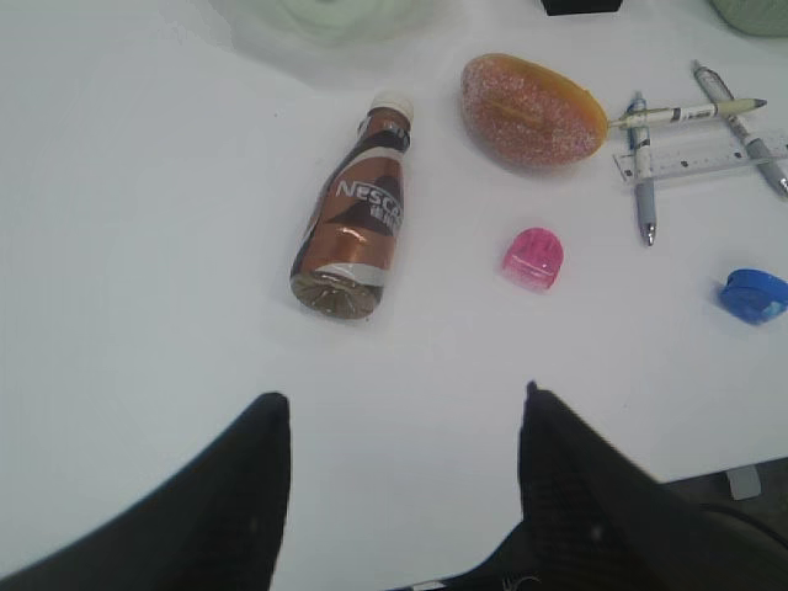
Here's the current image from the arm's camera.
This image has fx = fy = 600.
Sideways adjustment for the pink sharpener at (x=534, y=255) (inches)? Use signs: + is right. +3.6
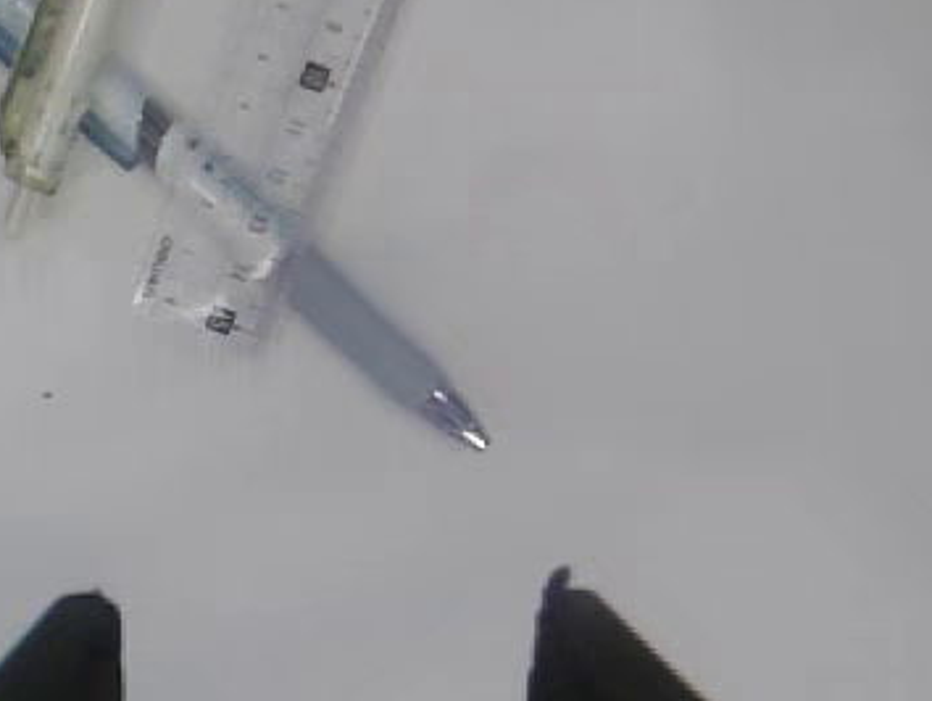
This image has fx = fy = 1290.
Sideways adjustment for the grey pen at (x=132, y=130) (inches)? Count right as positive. -1.4
